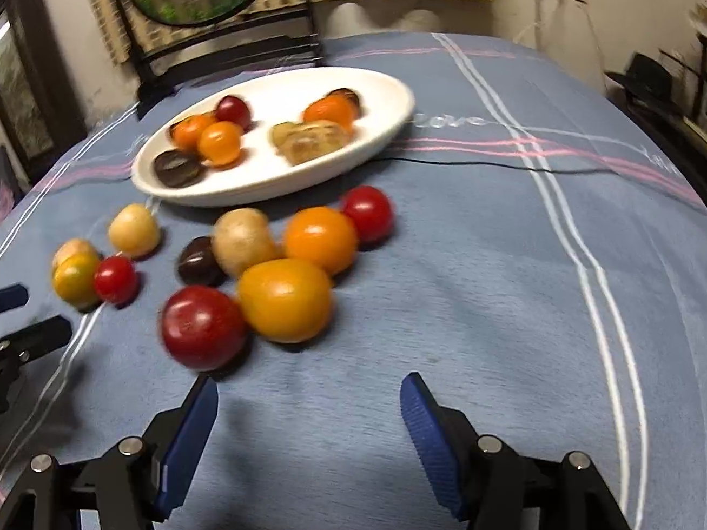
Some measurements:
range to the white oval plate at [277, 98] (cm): 33.5
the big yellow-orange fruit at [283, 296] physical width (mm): 40
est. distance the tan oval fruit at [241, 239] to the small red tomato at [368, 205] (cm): 6.6
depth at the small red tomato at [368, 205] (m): 0.165
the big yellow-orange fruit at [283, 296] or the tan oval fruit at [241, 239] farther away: tan oval fruit
